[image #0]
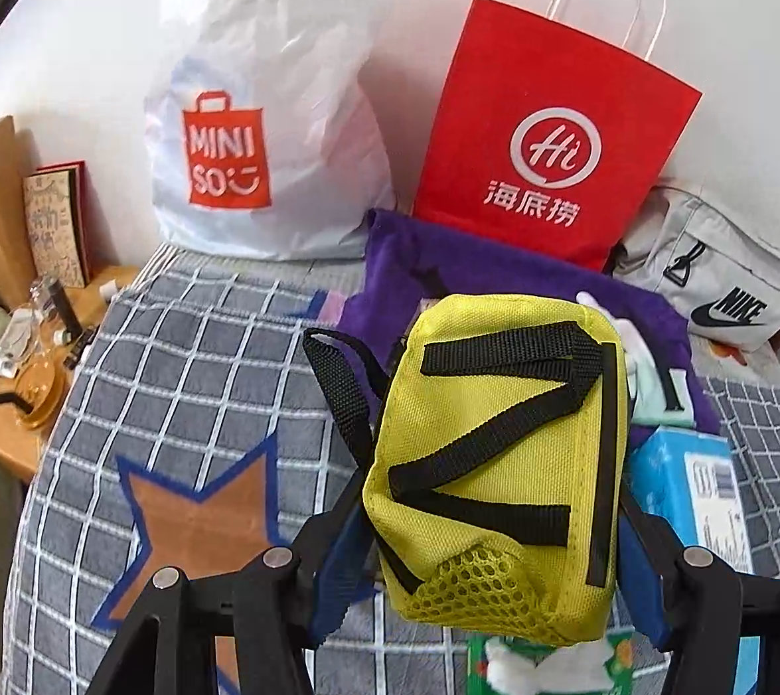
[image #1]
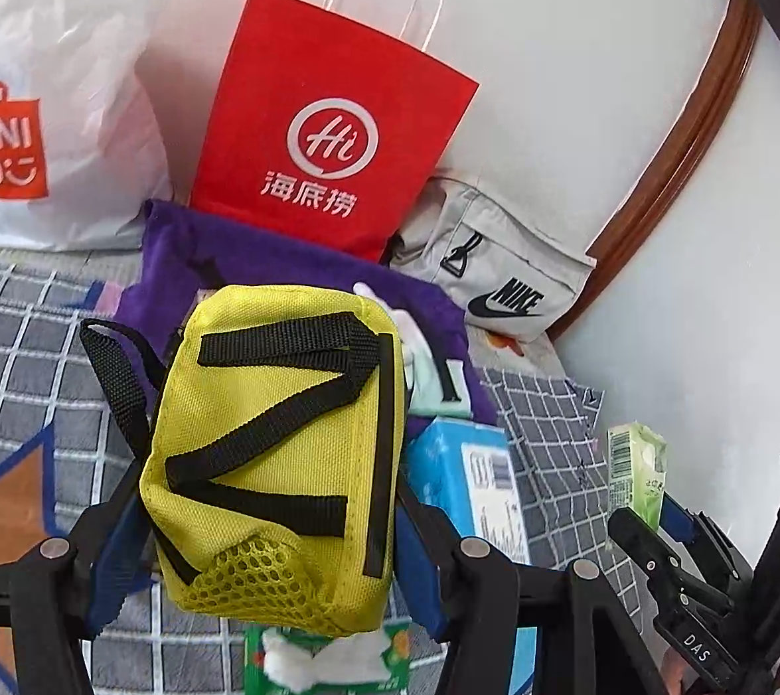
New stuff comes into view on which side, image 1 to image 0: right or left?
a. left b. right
a.

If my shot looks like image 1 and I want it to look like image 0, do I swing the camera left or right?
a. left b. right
a.

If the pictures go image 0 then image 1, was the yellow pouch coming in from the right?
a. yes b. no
a.

